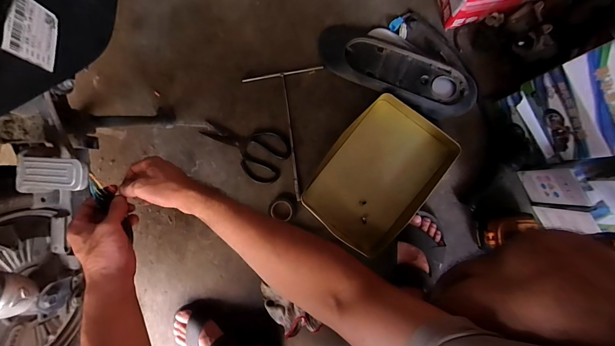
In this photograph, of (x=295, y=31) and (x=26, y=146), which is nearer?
(x=26, y=146)

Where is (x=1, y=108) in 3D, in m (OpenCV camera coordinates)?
(-0.359, -0.076, 0.330)

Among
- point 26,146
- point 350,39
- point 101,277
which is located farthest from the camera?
point 350,39

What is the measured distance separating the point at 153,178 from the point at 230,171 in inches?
12.06

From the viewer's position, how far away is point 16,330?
42.6cm

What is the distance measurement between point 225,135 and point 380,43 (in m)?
0.420

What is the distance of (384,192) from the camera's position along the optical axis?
0.659 m

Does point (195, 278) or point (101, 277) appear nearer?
point (101, 277)

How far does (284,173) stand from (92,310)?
430 mm

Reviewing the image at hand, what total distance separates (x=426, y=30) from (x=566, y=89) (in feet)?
1.063

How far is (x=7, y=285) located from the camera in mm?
328

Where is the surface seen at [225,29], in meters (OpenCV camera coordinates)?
(-0.201, -0.351, 0.693)

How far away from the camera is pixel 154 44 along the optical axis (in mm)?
720

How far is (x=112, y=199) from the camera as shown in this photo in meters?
0.419

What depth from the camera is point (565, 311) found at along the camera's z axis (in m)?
0.200

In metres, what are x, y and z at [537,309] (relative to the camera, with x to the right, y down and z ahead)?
(0.175, 0.104, 0.214)

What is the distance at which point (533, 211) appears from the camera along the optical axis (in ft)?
2.109

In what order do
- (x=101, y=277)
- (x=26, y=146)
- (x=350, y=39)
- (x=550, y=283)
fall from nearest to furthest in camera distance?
1. (x=550, y=283)
2. (x=101, y=277)
3. (x=26, y=146)
4. (x=350, y=39)

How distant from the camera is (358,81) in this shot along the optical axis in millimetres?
644

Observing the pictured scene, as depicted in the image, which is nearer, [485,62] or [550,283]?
[550,283]

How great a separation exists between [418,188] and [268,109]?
39.9cm

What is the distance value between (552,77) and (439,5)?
1.048 feet

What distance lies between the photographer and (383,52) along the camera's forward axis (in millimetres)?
637
